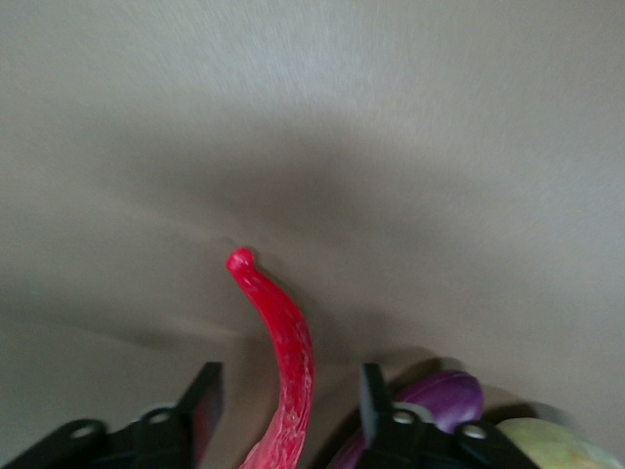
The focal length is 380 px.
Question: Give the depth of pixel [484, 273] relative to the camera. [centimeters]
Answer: 17.9 cm

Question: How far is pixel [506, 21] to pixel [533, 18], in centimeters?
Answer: 1.1 cm

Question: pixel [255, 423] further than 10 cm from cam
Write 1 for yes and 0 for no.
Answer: 1

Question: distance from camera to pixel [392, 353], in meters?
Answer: 0.190 m

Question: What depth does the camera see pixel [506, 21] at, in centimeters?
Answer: 14.4 cm

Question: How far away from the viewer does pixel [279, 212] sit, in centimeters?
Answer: 16.2 cm

